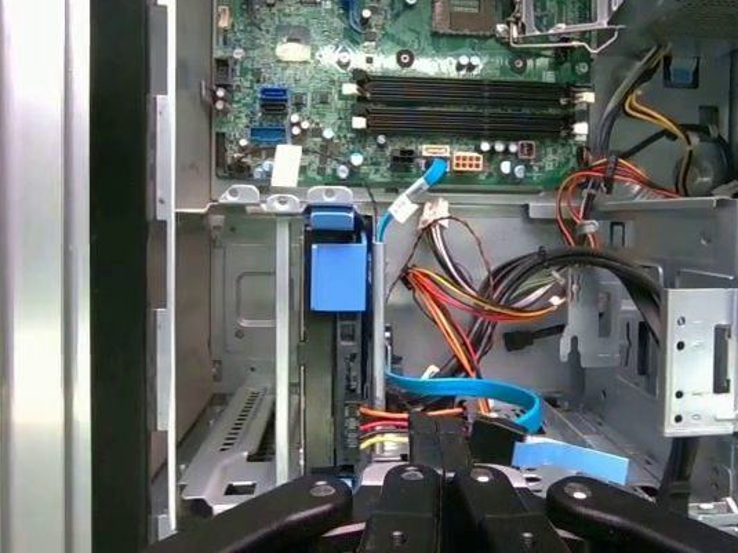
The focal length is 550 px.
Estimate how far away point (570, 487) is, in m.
0.10
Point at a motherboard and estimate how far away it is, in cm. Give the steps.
Location: (366, 50)
Edges: (216, 35), (562, 40)
Span in the image = √((562 - 216)² + (40 - 35)²) = 346 px
Physical span ≈ 22.3 cm
Depth = focal length · physical span / span in the image = 550 · 22.3 / 346 = 35.4 cm
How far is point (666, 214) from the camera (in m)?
0.28
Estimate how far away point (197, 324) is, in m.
0.32
